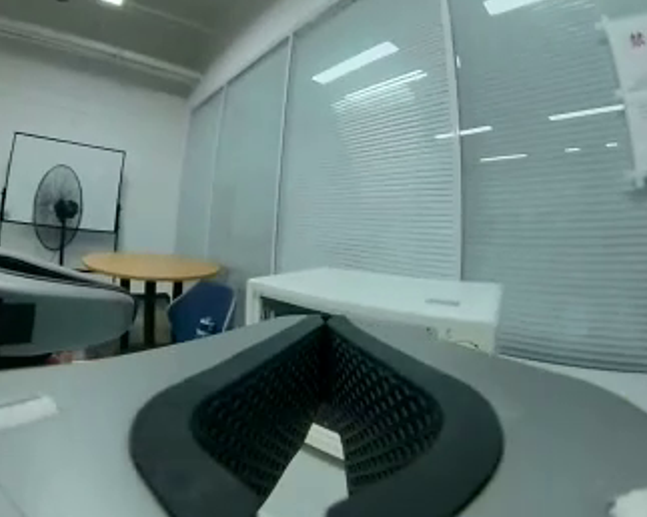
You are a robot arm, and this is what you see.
For this image, determine the depth of the oven located at 377,295. Around 19.1 inches
Say which is more distant from the camera: the surface at 503,239 or the surface at 161,127. The surface at 161,127
How far off is the surface at 559,245 from whoever took this picture? Around 28.4 inches
Tell me how far it is between the oven located at 377,295 and the surface at 559,245. Around 24.3 inches
how far away is the surface at 159,85 from the camera in this shot Around 117.7 inches
Please tell me whether the surface at 365,367 or the surface at 195,105 is farther from the camera. The surface at 195,105
For this image, determine the depth of the surface at 403,213. Around 43.1 inches
